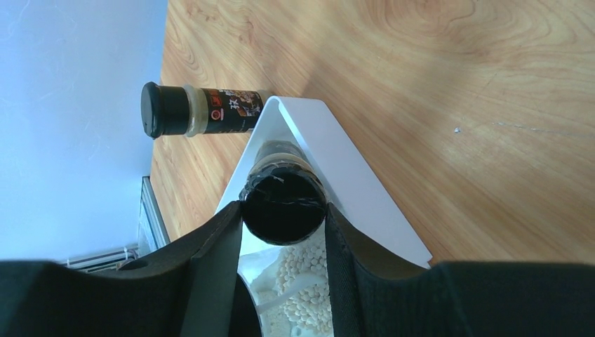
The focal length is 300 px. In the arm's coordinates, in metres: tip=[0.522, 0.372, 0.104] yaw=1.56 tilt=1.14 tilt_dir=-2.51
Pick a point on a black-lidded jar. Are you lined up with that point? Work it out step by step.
Black-lidded jar: pixel (186, 110)
Where the gripper would land if lowered vertically: (282, 206)
Error right in the picture ~ -0.104 m
Error up in the picture ~ 0.057 m
Picture right, in the arm's axes = (cos(yaw), sin(yaw)) = (cos(1.56), sin(1.56)) = (0.011, 1.000)
Picture up, in the arm's axes = (-sin(yaw), cos(yaw)) = (-1.000, 0.011)
Move = error right * picture right + error up * picture up = -0.104 * (0.011, 1.000) + 0.057 * (-1.000, 0.011) = (-0.058, -0.103) m
Target = tip + move = (0.522, 0.372) + (-0.058, -0.103) = (0.464, 0.269) m
Length of the move = sqrt((-0.058)**2 + (-0.103)**2) = 0.118 m
Lined up (within 0.02 m)? 0.118 >= 0.02, so no
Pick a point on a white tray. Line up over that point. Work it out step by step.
White tray: pixel (296, 119)
Where the gripper would land if lowered vertically: (282, 206)
Error right in the picture ~ -0.030 m (measured parallel to the ground, though from here the point appears right of the landing spot)
Error up in the picture ~ 0.047 m
Picture right, in the arm's axes = (cos(yaw), sin(yaw)) = (cos(1.56), sin(1.56)) = (0.011, 1.000)
Picture up, in the arm's axes = (-sin(yaw), cos(yaw)) = (-1.000, 0.011)
Move = error right * picture right + error up * picture up = -0.030 * (0.011, 1.000) + 0.047 * (-1.000, 0.011) = (-0.047, -0.029) m
Target = tip + move = (0.522, 0.372) + (-0.047, -0.029) = (0.475, 0.343) m
Length of the move = sqrt((-0.047)**2 + (-0.029)**2) = 0.055 m
Lined up to begin with (within 0.02 m)? 0.055 >= 0.02, so no
